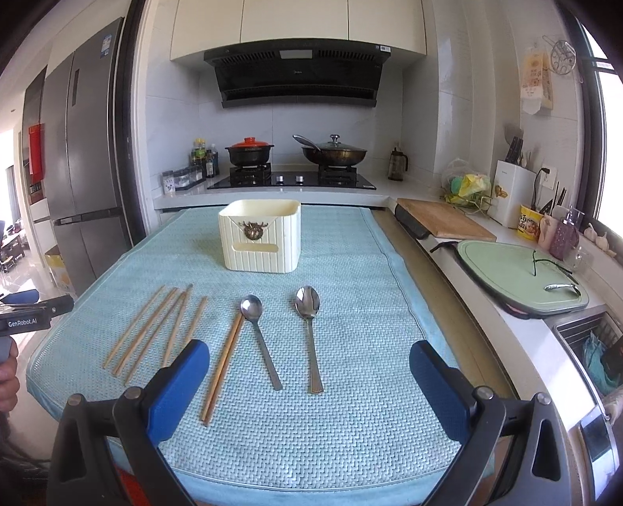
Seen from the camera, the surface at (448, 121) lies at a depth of 83 centimetres.
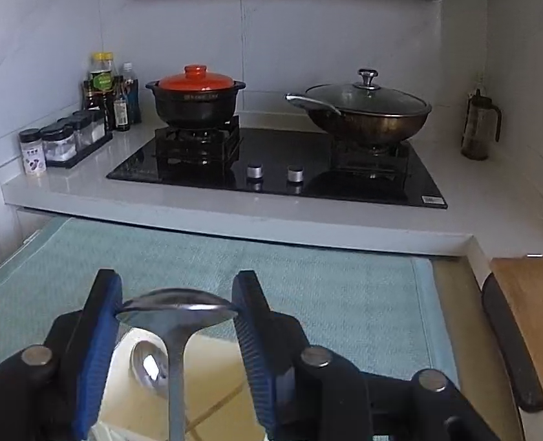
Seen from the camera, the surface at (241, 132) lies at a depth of 115 centimetres.
